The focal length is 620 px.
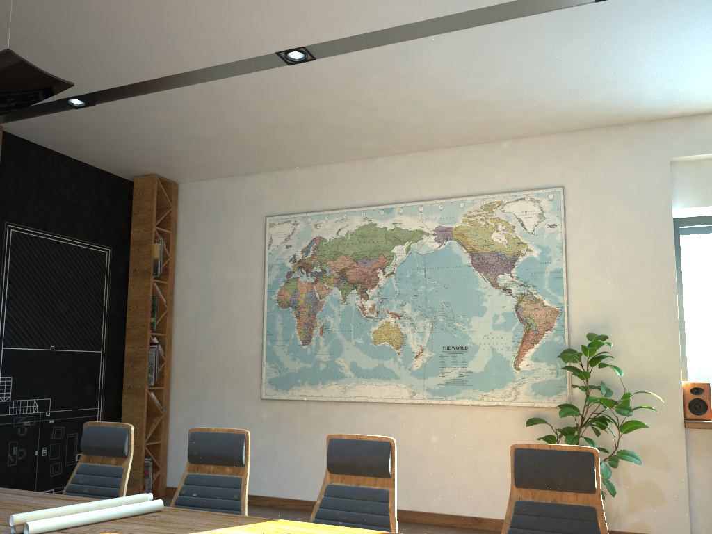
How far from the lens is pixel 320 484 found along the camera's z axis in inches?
253

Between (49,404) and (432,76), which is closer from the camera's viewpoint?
(432,76)

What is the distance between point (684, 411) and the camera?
5.27 metres

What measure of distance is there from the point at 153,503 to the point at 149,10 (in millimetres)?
2985

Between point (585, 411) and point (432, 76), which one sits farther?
point (585, 411)

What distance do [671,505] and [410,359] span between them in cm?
258

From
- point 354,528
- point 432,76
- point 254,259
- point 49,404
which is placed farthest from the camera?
point 254,259

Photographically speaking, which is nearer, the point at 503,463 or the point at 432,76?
the point at 432,76

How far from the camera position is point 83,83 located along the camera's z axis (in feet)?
16.1

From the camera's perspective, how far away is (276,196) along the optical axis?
702 cm

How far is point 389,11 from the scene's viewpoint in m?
3.90

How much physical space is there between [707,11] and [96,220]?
6.06 m

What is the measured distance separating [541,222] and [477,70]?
1.76m

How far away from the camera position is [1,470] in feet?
18.9

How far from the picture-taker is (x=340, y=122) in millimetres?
5646

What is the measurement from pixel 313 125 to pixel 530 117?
1.97 meters

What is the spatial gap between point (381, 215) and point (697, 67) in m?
3.08

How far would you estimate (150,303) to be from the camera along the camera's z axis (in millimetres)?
6992

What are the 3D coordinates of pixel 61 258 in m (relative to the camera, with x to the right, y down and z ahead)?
(-3.10, -0.39, 6.48)

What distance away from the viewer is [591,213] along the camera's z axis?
568cm

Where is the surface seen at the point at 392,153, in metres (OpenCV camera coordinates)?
(0.38, -1.49, 6.45)

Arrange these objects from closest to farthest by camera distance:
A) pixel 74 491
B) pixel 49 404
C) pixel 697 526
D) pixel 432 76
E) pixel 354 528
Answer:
pixel 354 528 → pixel 74 491 → pixel 432 76 → pixel 697 526 → pixel 49 404

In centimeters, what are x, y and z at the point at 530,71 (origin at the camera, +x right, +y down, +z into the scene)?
(132, -170, 466)
